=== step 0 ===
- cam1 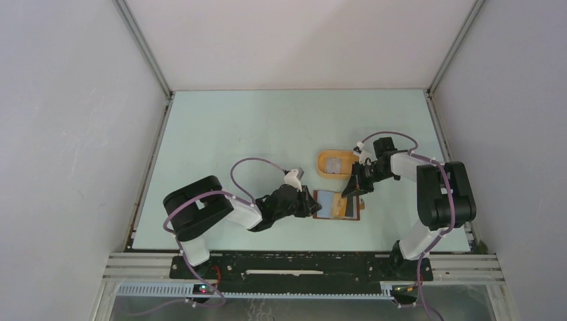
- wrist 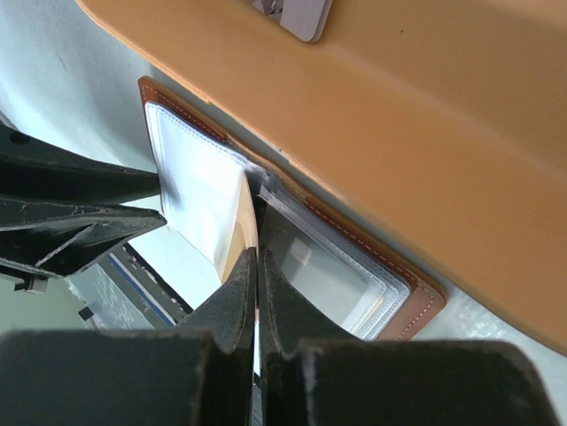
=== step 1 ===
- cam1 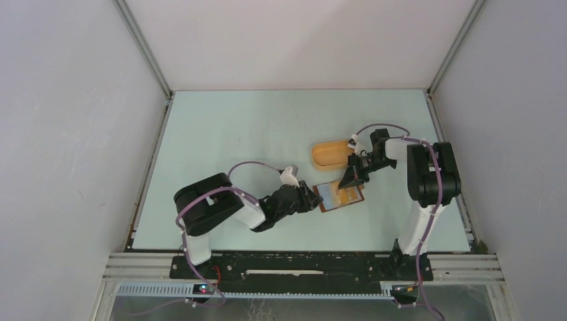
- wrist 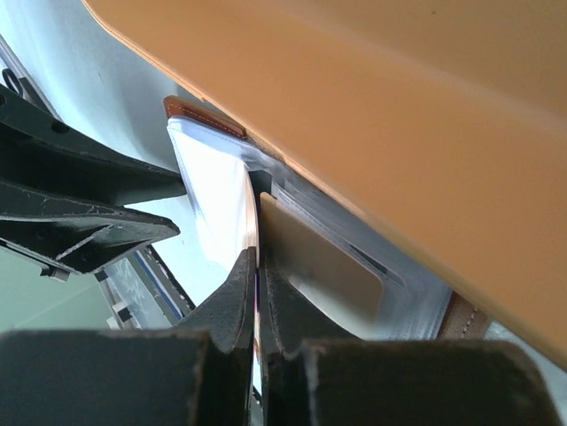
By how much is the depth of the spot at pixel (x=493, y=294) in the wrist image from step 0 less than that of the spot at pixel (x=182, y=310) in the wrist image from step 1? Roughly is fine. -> 0.34 m
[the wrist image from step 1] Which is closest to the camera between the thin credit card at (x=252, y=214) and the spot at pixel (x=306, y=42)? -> the spot at pixel (x=306, y=42)
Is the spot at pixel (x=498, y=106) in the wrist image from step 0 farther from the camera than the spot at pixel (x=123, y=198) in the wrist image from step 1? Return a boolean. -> false
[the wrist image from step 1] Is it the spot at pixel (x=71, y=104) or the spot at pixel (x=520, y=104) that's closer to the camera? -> the spot at pixel (x=520, y=104)
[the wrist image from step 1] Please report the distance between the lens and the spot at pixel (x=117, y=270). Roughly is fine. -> about 0.69 m
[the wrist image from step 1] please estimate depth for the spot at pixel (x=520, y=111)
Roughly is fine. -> about 0.07 m
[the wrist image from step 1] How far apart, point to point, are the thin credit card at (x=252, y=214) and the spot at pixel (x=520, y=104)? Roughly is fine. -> about 0.10 m
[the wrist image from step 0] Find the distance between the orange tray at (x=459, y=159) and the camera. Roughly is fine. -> about 0.08 m
